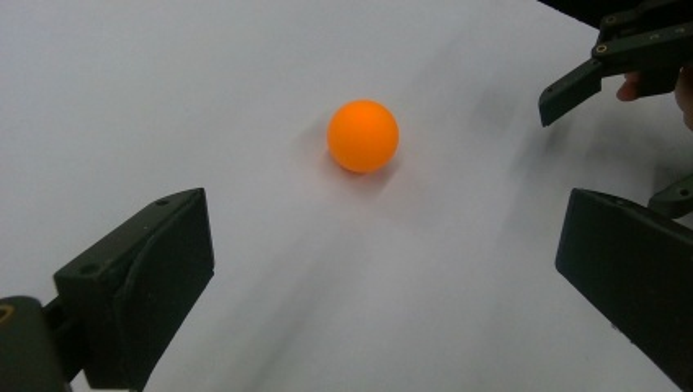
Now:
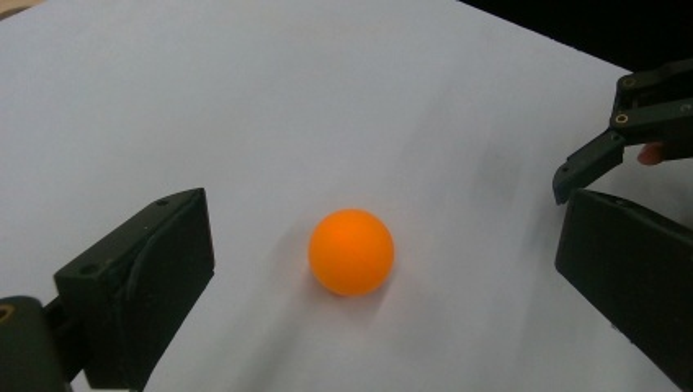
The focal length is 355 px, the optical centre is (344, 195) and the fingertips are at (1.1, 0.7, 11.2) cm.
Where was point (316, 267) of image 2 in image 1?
[333, 146]
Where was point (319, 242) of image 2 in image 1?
[337, 125]
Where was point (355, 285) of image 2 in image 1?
[365, 160]
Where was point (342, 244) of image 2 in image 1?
[357, 123]
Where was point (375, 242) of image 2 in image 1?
[383, 128]
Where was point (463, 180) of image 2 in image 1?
[463, 109]
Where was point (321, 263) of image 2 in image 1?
[337, 143]
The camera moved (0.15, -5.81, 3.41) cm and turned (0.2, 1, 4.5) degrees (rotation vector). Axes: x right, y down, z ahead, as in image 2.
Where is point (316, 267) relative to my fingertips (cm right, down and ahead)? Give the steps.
Match in image 1: (333, 146)
Lens distortion: small
With the camera's turn undone = (333, 146) rotated by (-0.2, -1, -4.5) degrees = (323, 148)
Disparity in y = 148 − 267 = -119 px
Pixels from centre = 148 − 195 = -47 px
Depth = (focal length × move down − pixels from centre × move ahead) / disparity = (355 × (-5.81) − (-47) × 3.41) / (-119) = (-2062.55 − (-160.27)) / (-119) = -1902.28 / (-119) = 16.0 cm
Right of the camera = (x − centre x) × depth / focal length = (316 − 344) × 16.0 / 355 = -1.3 cm
Down from the camera = (y − centre y) × depth / focal length = (267 − 195) × 16.0 / 355 = 3.2 cm
Offset = (right, down, depth) − fingertips = (-1.3, 3.2, 16.0) − (1.1, 0.7, 11.2) = (-2.4, 2.5, 4.8) cm
Is that point where the fingertips would close? no
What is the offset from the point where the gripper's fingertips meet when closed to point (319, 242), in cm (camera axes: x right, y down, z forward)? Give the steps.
Match in image 1: (337, 125)
Lens distortion: small
With the camera's turn undone = (337, 125) rotated by (-0.2, -1, -4.5) degrees = (325, 127)
Disparity in y = 127 − 242 = -115 px
Pixels from centre = 127 − 195 = -68 px
Depth = (focal length × move down − pixels from centre × move ahead) / disparity = (355 × (-5.81) − (-68) × 3.41) / (-115) = (-2062.55 − (-231.88)) / (-115) = -1830.67 / (-115) = 15.9 cm
Right of the camera = (x − centre x) × depth / focal length = (319 − 344) × 15.9 / 355 = -1.1 cm
Down from the camera = (y − centre y) × depth / focal length = (242 − 195) × 15.9 / 355 = 2.1 cm
Offset = (right, down, depth) − fingertips = (-1.1, 2.1, 15.9) − (1.1, 0.7, 11.2) = (-2.2, 1.4, 4.7) cm
Is that point where the fingertips would close? no
